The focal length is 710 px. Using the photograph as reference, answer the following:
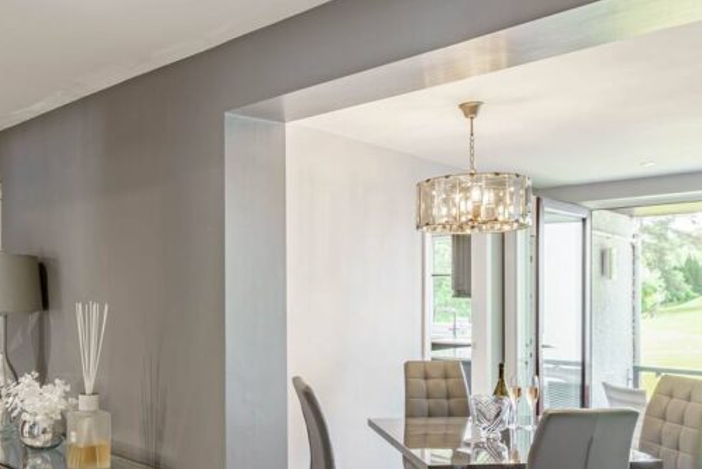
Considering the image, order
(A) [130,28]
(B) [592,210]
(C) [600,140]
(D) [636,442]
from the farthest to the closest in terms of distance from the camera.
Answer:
(B) [592,210], (C) [600,140], (D) [636,442], (A) [130,28]

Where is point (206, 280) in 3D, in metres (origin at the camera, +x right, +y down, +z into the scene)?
(-0.52, 0.17, 2.49)

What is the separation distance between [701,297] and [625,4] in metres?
6.64

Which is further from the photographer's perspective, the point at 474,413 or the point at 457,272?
the point at 457,272

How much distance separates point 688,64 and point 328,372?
7.17 feet

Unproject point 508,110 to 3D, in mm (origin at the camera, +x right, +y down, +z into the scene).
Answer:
(766, -603, 3847)

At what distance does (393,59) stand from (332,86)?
26cm

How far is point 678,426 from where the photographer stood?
11.1 feet

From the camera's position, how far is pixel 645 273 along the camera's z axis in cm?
781

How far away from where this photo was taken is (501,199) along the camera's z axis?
11.6 feet

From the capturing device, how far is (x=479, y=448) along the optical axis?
3045mm

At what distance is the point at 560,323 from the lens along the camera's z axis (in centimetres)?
554

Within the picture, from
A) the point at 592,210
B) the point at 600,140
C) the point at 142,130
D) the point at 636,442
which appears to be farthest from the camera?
the point at 592,210

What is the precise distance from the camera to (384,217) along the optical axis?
451 cm

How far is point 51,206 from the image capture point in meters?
3.27

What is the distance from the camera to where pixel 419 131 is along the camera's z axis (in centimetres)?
425

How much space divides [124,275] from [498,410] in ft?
5.75

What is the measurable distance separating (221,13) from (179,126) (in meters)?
0.53

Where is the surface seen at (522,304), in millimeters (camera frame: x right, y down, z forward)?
(1175, 513, 5201)

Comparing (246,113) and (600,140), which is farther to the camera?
(600,140)

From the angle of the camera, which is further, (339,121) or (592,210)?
(592,210)

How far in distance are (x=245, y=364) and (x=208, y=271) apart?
354 millimetres

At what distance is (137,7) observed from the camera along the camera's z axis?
221cm
